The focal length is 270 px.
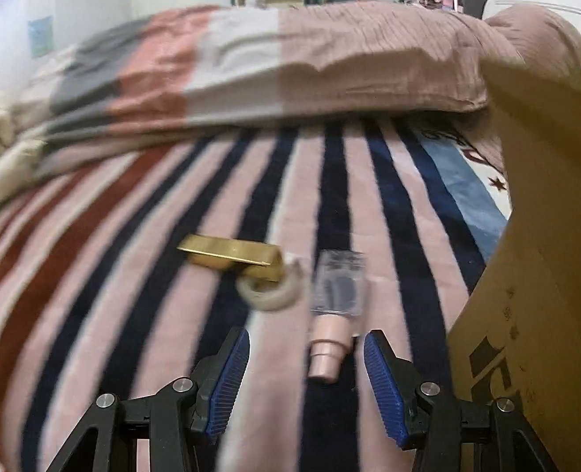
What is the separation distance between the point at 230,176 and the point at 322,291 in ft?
0.704

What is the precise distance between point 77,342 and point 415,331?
0.261 metres

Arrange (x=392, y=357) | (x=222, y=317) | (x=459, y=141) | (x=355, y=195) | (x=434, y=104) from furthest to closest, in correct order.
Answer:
(x=459, y=141), (x=434, y=104), (x=355, y=195), (x=222, y=317), (x=392, y=357)

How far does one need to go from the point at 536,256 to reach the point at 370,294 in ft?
0.426

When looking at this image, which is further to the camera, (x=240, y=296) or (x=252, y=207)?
(x=252, y=207)

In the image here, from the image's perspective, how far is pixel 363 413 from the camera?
125 mm

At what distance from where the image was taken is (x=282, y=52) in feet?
1.213

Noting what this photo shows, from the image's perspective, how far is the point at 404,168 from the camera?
0.336 meters

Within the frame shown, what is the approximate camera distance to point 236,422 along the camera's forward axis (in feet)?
0.410

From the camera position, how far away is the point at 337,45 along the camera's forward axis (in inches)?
14.10

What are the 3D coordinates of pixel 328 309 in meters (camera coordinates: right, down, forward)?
(0.024, 0.045, 0.163)

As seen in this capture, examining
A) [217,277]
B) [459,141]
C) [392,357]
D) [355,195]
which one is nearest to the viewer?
[392,357]

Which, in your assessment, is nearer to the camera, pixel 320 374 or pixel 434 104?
pixel 320 374

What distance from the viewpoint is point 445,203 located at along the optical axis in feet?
0.902

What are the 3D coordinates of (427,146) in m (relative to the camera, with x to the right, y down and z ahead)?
(0.224, -0.156, 0.397)

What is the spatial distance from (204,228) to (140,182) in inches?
6.73

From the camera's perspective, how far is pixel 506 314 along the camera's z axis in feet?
0.293

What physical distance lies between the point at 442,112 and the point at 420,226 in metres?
0.377

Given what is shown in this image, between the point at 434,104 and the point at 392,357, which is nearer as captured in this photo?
the point at 392,357

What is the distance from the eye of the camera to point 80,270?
21.5cm

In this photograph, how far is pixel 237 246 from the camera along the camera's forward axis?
195 mm

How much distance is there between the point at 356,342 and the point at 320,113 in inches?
14.15

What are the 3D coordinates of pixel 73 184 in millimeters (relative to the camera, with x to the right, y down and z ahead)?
(-385, -103, 366)
